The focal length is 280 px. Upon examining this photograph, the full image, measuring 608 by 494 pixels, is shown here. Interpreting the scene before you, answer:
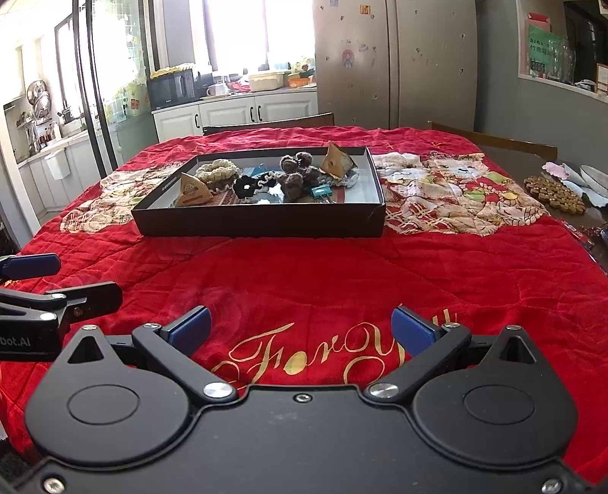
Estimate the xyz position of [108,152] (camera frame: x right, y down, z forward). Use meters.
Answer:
(-1.403, -0.633, 1.633)

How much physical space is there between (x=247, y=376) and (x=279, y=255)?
139mm

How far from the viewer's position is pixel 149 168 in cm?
59.9

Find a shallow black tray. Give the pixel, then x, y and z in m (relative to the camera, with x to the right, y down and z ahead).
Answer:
[262, 224], at (-0.044, -0.016, 0.313)

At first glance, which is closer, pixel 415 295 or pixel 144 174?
pixel 415 295

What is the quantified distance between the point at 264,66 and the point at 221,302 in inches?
90.36

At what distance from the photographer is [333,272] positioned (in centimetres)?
26.5

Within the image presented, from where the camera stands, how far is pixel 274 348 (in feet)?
0.651

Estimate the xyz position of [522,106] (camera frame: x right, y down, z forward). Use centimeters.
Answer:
(100.0, -60.6, 88.7)

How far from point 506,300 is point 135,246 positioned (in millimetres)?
431

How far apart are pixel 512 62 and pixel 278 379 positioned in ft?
5.089

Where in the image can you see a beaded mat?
(555, 192)

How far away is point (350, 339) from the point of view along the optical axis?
7.84 inches

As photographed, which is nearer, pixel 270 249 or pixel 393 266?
pixel 393 266

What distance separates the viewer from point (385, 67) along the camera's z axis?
4.081 ft

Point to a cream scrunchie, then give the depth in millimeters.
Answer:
[217,169], 409 millimeters

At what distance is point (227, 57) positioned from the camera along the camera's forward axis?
2.028 meters

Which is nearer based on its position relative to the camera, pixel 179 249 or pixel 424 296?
pixel 424 296

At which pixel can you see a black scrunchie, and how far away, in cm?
[249,186], 37.4 cm

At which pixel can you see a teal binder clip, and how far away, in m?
[322, 191], 0.384 m

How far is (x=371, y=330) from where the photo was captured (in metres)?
0.204

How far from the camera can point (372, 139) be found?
2.068 feet
